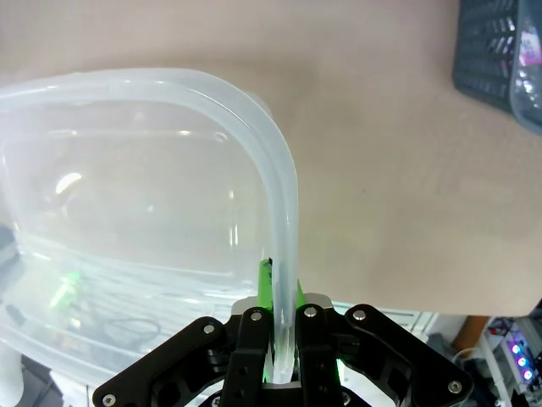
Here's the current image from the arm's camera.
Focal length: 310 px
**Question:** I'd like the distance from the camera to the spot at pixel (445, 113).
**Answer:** The camera is 26.5 centimetres from the spot at pixel (445, 113).

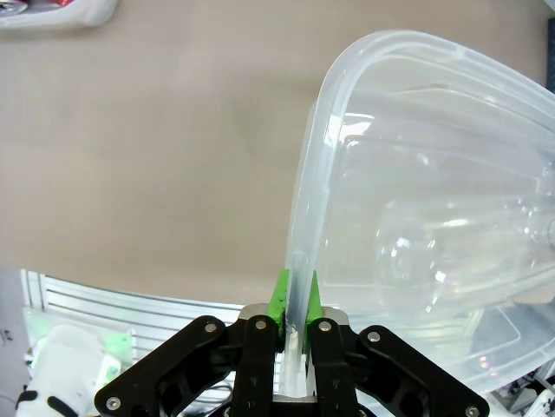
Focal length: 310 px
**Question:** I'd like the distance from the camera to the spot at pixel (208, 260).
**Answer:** The camera is 34.7 centimetres from the spot at pixel (208, 260).

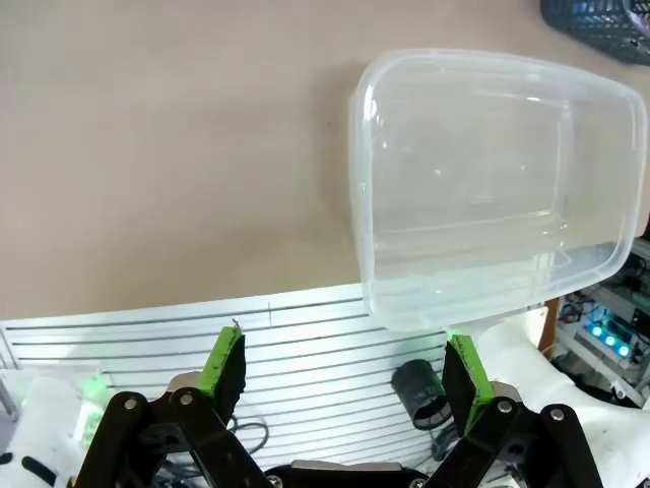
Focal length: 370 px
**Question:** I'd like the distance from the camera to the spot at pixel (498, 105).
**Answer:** The camera is 33.4 centimetres from the spot at pixel (498, 105).

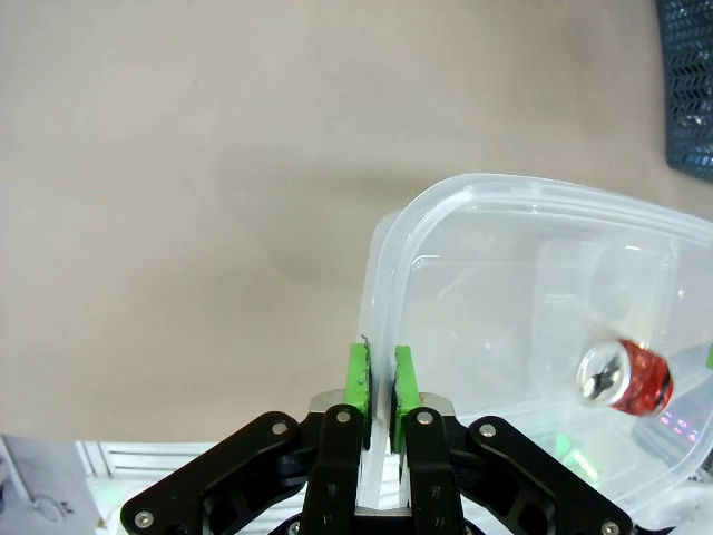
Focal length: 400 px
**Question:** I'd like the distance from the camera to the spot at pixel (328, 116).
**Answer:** The camera is 32.3 centimetres from the spot at pixel (328, 116).

